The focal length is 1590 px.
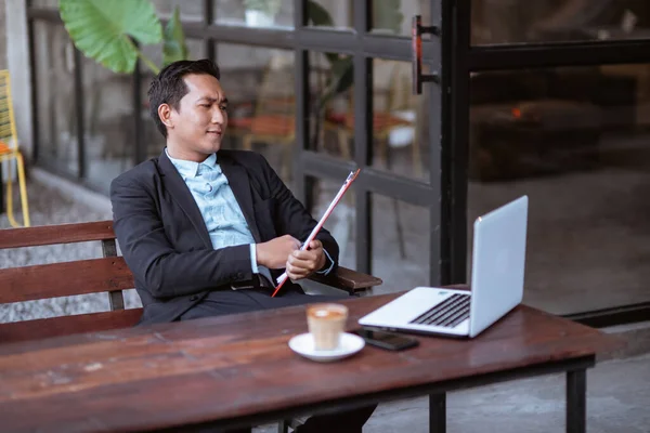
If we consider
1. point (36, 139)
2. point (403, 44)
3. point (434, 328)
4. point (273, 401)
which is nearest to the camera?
point (273, 401)

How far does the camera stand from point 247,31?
295 inches

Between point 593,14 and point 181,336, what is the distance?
12.1 ft

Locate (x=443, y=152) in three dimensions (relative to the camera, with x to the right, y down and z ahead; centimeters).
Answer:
(40, -22, 532)

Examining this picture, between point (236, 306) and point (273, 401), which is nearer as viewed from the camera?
point (273, 401)

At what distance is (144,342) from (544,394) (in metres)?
2.49

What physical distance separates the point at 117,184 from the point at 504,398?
1.78 metres

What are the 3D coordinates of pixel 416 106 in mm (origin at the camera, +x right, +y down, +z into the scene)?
(332, -399, 5766)

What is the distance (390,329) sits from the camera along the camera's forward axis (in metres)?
3.23

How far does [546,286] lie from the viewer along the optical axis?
22.3ft

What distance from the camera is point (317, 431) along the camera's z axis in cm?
367

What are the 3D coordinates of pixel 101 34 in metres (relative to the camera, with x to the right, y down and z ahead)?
(-1.05, -0.86, 7.49)

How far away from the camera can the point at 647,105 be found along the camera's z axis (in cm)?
741

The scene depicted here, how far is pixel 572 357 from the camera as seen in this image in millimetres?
3092

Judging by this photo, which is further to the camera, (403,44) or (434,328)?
(403,44)

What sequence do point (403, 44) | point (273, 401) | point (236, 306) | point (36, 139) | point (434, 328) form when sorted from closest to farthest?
point (273, 401)
point (434, 328)
point (236, 306)
point (403, 44)
point (36, 139)

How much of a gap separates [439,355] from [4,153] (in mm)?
6061

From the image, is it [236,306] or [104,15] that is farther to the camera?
[104,15]

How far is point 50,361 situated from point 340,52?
10.8 feet

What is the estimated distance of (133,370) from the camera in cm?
289

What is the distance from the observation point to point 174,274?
3.92 meters

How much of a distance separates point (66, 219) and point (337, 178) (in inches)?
149

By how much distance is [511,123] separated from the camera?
7.19 meters
